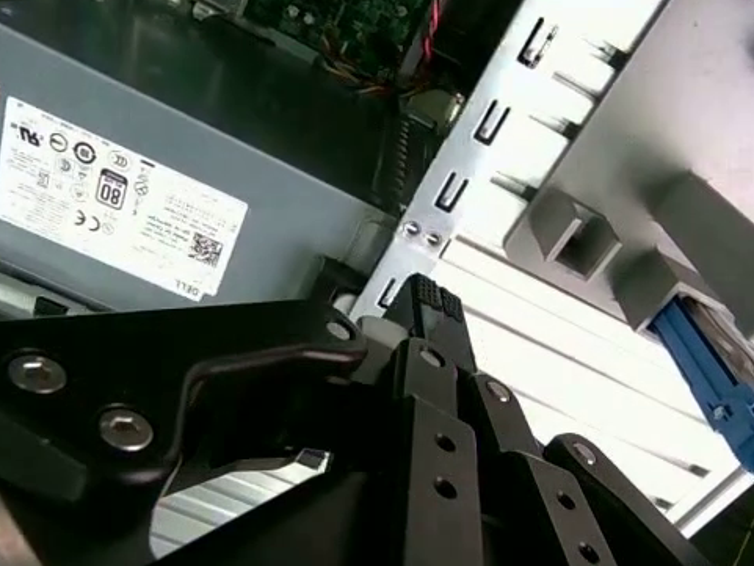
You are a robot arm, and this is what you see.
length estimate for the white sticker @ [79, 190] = 7.7 cm.
